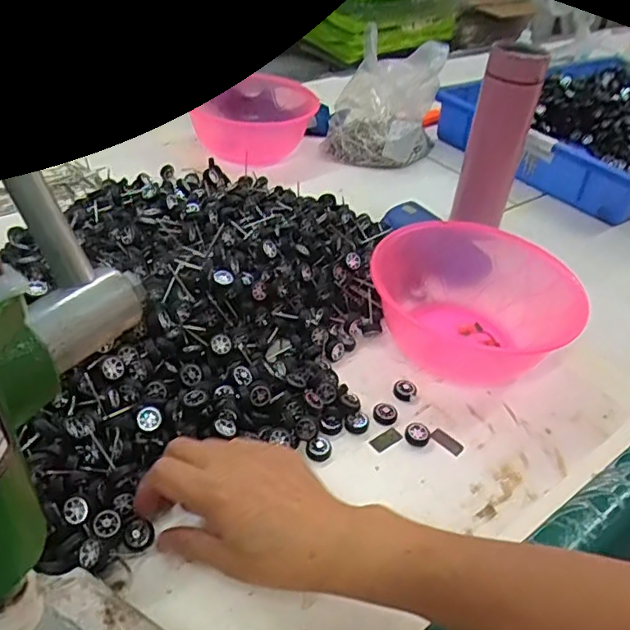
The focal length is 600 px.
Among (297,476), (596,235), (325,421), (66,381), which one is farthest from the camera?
(596,235)

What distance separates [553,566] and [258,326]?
0.33 meters

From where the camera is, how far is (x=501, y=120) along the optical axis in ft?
2.29

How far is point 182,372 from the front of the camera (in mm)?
484

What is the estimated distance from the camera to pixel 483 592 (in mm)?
316

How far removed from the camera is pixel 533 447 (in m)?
0.51

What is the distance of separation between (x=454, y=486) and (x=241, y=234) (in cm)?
31.0

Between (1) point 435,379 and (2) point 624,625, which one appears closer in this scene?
(2) point 624,625

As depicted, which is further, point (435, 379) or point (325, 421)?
point (435, 379)

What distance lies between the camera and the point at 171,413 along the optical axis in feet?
1.47

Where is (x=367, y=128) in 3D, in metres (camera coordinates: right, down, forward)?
(0.079, -0.284, 0.918)

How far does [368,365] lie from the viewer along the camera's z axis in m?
0.57

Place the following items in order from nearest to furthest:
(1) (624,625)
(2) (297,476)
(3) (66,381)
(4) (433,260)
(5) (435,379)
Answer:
(1) (624,625)
(2) (297,476)
(3) (66,381)
(5) (435,379)
(4) (433,260)

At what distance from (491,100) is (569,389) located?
13.52 inches

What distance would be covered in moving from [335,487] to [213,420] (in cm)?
10.5

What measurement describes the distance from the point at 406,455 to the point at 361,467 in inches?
1.54

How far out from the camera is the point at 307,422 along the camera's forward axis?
479mm

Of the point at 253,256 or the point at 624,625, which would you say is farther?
the point at 253,256

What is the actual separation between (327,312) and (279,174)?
0.34 metres

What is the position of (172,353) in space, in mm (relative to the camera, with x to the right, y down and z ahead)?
(-114, 31, 485)

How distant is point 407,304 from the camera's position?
62.3 centimetres

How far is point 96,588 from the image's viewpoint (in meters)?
0.35

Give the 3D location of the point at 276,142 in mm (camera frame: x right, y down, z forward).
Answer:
(-56, -250, 874)
